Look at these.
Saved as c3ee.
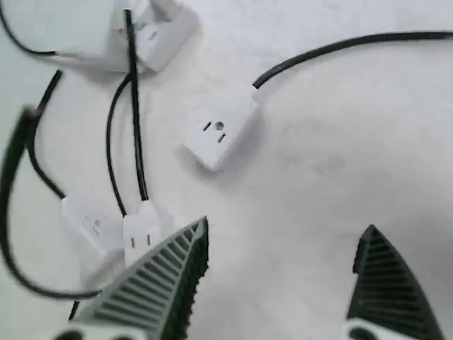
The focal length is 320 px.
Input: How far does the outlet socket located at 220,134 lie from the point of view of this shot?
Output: 193 millimetres
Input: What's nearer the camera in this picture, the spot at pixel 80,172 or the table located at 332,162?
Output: the table located at 332,162
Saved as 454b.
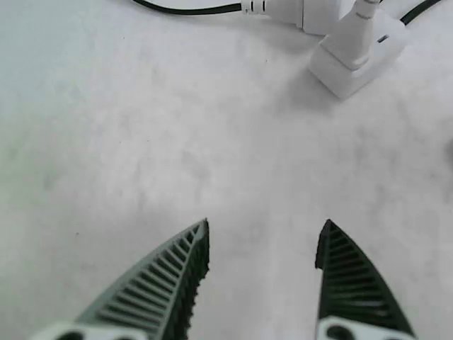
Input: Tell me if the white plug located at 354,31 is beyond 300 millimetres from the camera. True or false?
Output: false
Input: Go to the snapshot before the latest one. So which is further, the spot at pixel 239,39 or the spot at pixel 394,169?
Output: the spot at pixel 239,39
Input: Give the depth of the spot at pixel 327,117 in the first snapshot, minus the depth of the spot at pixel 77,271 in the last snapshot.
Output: 37 millimetres
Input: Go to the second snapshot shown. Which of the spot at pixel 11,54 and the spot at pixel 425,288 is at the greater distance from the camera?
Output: the spot at pixel 11,54
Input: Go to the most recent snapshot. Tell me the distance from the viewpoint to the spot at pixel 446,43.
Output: 188 millimetres
